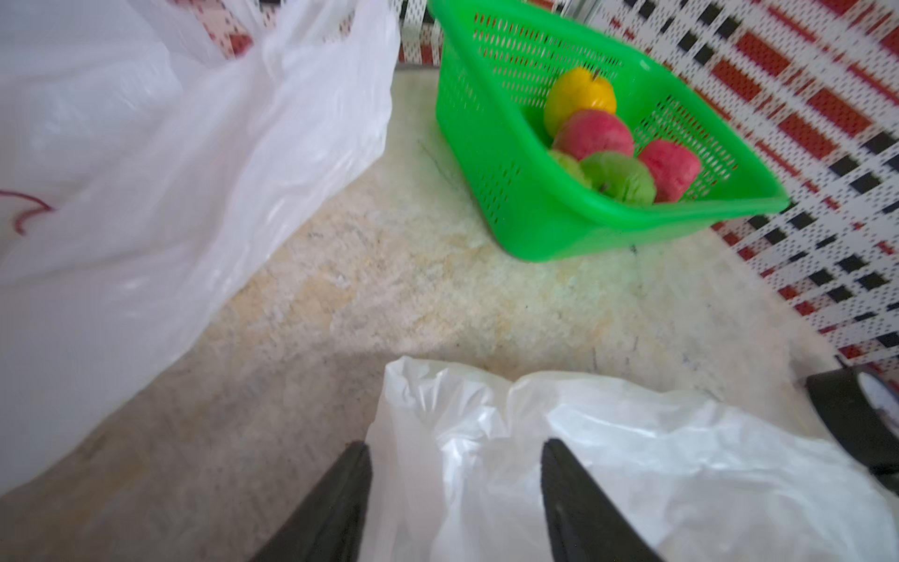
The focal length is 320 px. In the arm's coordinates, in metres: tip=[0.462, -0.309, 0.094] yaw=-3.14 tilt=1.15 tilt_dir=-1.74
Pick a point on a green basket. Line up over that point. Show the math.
Green basket: at (510, 48)
Going straight down, the gripper lands at: (395, 486)
Offset right in the image ~ 0.065 m
Offset up in the image ~ 0.371 m
Image right, in the arm's axes = (cos(yaw), sin(yaw)) = (cos(-3.14), sin(-3.14)) = (-1.000, -0.002)
Image up, in the arm's axes = (-sin(yaw), cos(yaw)) = (0.002, -1.000)
Move = offset right * image right + offset up * image up = 0.065 * (-1.000, -0.002) + 0.371 * (0.002, -1.000) = (-0.064, -0.371) m
New position = tip + move = (0.462, -0.309) + (-0.064, -0.371) = (0.398, -0.680) m
Distance to move = sqrt((-0.064)**2 + (-0.371)**2) = 0.376 m
Lined up already (within 0.02 m)? 0.376 >= 0.02, so no
